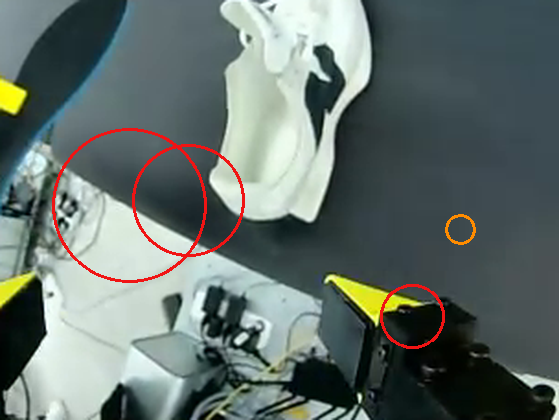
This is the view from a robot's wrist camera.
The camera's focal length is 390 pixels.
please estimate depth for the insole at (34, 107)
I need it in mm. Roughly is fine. 249 millimetres
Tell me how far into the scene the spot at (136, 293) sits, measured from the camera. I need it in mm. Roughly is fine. 1496 millimetres
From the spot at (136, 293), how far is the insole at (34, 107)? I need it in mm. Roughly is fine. 1371 millimetres
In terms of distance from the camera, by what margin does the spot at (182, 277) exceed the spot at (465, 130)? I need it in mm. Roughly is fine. 1060 millimetres
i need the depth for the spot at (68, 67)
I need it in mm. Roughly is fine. 256 millimetres
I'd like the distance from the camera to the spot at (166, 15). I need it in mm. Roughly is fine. 533 millimetres
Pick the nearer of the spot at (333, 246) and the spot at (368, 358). the spot at (368, 358)
